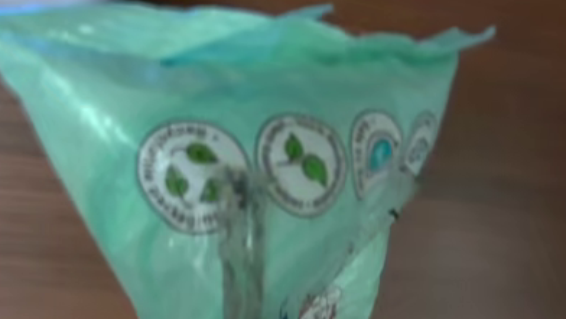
Give an estimate of the distance between point 543,214 and point 367,16. Give it in mm. Answer in a sentence.
The actual distance between point 543,214 and point 367,16 is close to 126 millimeters.
Who's farther from the camera here, point 45,25 or point 498,188? Answer in a sentence.
Of the two, point 45,25 and point 498,188, the farther is point 498,188.
What distance separates point 377,312 from point 435,18? Give it in mm. Answer in a sentence.
Between point 377,312 and point 435,18, the distance is 134 millimeters.
Which one is more in the foreground, point 543,214 or point 253,3? Answer in a sentence.
Between point 543,214 and point 253,3, the one more in the foreground is point 253,3.
